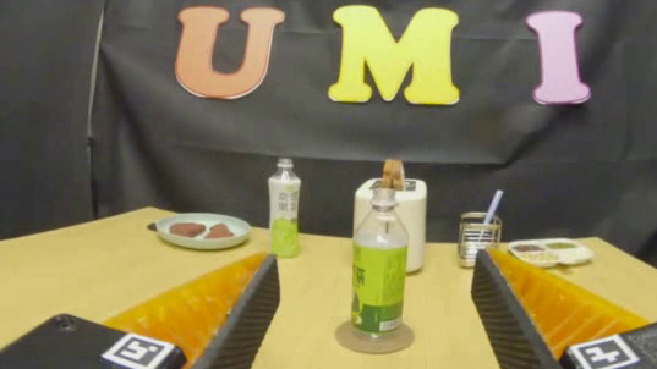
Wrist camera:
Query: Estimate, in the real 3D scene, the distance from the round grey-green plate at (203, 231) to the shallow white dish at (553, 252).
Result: 0.72 m
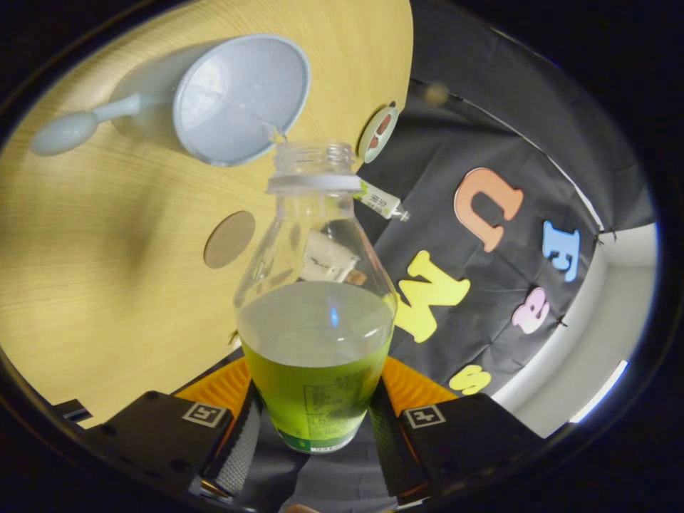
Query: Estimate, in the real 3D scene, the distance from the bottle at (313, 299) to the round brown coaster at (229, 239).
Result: 0.38 m
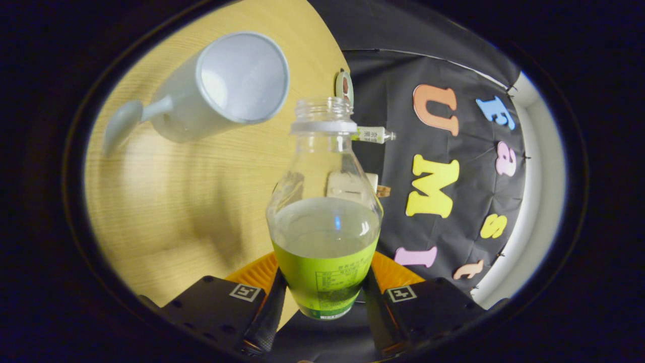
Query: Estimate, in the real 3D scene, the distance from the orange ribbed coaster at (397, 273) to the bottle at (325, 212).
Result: 0.08 m
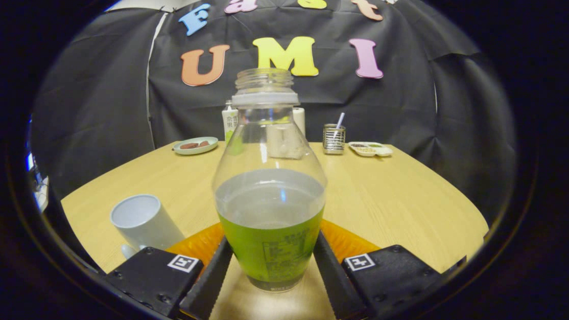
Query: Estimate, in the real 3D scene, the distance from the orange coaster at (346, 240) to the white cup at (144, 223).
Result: 0.18 m
